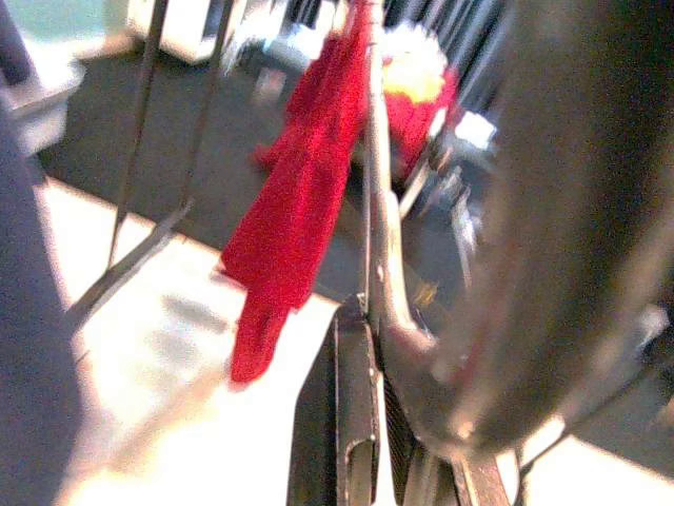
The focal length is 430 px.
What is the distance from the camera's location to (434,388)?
6.4 centimetres

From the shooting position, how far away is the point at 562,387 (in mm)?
54

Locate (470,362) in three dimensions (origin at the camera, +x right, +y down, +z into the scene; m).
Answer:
(0.018, 0.016, 0.060)

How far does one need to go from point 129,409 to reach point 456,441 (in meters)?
0.94

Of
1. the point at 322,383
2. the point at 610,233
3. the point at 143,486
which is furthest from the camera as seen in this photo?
the point at 143,486

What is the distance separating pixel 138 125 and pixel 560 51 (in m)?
0.72

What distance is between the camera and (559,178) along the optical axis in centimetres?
5.2

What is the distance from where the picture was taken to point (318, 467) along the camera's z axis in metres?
0.06

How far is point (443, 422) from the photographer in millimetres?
64

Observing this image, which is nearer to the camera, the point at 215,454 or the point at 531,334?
the point at 531,334

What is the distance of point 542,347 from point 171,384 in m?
0.99

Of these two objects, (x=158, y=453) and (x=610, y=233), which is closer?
(x=610, y=233)

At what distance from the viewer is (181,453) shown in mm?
824

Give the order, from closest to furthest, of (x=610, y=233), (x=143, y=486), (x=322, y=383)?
(x=610, y=233)
(x=322, y=383)
(x=143, y=486)

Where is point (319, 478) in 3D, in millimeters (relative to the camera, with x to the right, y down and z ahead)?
(-3, 34, 62)

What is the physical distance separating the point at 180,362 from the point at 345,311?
982 millimetres

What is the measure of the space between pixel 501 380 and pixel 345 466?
0.03m

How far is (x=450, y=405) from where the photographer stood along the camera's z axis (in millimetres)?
63

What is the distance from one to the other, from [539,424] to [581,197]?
3.1 cm

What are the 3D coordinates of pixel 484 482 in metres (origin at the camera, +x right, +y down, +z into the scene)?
(0.021, 0.034, 0.061)

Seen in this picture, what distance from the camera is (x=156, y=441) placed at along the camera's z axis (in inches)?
32.41

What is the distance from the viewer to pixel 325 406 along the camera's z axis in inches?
2.73

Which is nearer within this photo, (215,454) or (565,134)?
(565,134)
